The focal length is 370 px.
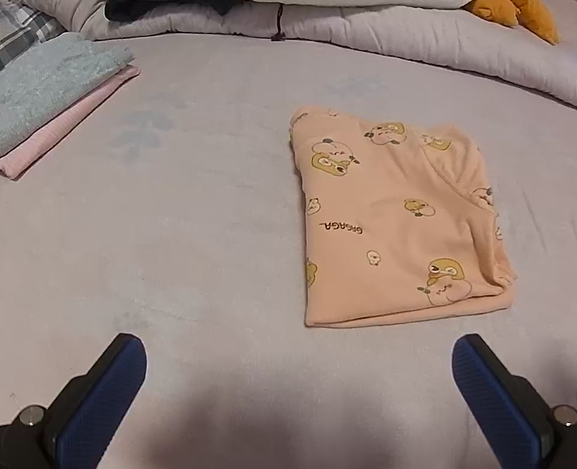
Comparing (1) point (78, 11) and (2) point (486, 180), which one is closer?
(2) point (486, 180)

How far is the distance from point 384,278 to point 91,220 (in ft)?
0.859

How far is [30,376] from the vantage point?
22.1 centimetres

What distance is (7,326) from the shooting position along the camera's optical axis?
24.4 cm

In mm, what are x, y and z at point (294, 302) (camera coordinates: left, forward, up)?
(-4, 271, -50)

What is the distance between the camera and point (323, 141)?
33.3 cm

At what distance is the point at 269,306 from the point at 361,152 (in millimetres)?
162

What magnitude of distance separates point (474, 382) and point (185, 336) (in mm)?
207

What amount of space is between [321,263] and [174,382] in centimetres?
13.5

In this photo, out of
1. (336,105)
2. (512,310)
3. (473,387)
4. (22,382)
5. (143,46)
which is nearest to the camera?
(473,387)

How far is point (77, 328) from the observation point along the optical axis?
0.820ft

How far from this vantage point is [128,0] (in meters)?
0.484

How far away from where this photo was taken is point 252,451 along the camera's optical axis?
0.204 meters

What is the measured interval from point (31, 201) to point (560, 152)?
0.652 m

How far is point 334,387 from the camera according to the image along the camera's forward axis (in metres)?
0.231

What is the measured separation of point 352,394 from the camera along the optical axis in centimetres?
22.8

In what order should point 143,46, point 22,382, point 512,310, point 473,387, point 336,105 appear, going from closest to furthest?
point 473,387 < point 22,382 < point 512,310 < point 336,105 < point 143,46

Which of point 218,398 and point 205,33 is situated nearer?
point 218,398

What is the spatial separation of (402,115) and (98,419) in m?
0.439

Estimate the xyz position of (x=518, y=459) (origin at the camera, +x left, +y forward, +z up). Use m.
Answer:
(-0.052, 0.061, -0.051)

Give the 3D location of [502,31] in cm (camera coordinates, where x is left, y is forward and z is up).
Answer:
(-35.5, 48.2, 34.4)

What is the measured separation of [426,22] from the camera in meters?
0.490

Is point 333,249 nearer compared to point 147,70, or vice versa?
point 333,249
